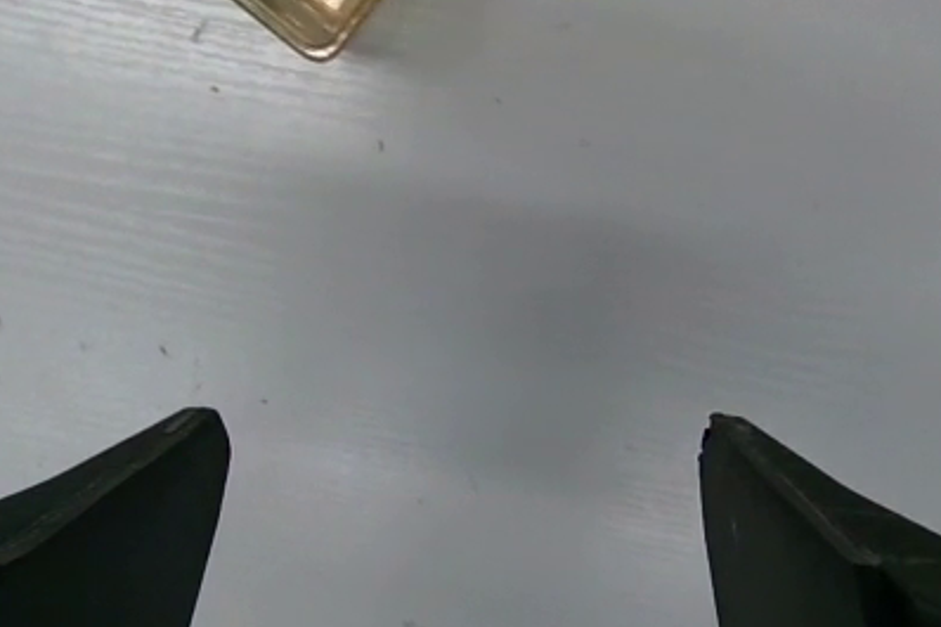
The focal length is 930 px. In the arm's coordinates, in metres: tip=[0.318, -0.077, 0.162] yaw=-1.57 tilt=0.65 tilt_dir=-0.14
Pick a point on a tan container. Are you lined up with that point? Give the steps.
Tan container: pixel (320, 8)
Going straight down, the gripper lands at: (420, 270)
Gap right in the image: about -0.028 m
Gap up in the image: about 0.079 m
Image right, in the arm's axes = (cos(yaw), sin(yaw)) = (cos(-1.57), sin(-1.57)) = (0.001, -1.000)
Image up, in the arm's axes = (-sin(yaw), cos(yaw)) = (1.000, 0.001)
Move = gap right * image right + gap up * image up = -0.028 * (0.001, -1.000) + 0.079 * (1.000, 0.001) = (0.079, 0.028) m
Goal = tip + move = (0.318, -0.077) + (0.079, 0.028) = (0.397, -0.049) m
Distance to move = sqrt(0.079^2 + 0.028^2) = 0.084 m
Lined up (within 0.02 m)? 0.084 >= 0.02, so no
